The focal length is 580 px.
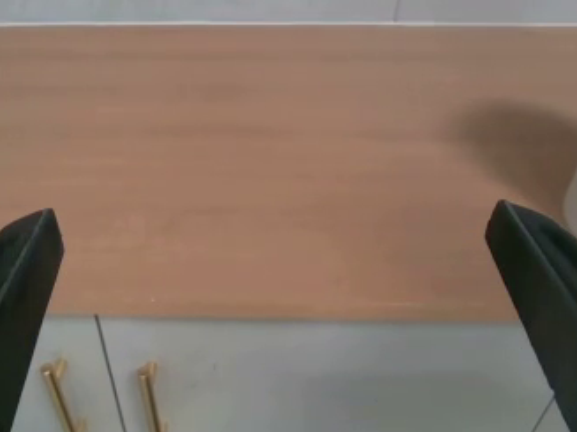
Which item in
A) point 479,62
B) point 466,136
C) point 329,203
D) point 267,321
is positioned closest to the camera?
point 267,321

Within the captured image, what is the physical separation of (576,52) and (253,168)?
0.551m

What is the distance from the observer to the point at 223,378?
468 mm

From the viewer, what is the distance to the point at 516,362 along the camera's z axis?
1.564 ft

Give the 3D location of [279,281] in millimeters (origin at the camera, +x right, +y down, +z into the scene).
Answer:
(-9, 50, 432)

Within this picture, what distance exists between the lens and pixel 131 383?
468mm

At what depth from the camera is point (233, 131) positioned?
61.4cm

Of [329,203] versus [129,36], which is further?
[129,36]

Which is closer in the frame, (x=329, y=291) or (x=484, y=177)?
(x=329, y=291)

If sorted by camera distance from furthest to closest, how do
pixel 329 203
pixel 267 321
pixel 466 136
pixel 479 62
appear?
1. pixel 479 62
2. pixel 466 136
3. pixel 329 203
4. pixel 267 321

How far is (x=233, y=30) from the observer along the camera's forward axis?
86.3 centimetres

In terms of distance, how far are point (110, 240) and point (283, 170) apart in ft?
0.603

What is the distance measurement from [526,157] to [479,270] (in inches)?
7.73

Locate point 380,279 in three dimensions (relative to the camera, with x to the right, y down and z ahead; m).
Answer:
(0.068, 0.049, 0.441)

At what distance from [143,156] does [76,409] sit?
0.251 m

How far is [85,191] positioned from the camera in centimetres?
51.0

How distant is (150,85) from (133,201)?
0.249m

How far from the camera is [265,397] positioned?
1.617 feet

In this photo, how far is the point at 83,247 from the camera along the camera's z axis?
44.6 cm

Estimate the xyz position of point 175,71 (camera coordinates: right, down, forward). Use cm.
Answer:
(-14.8, -18.5, 73.6)

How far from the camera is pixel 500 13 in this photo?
35.82 inches

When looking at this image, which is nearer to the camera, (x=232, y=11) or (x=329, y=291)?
(x=329, y=291)

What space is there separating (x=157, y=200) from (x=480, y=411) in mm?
351
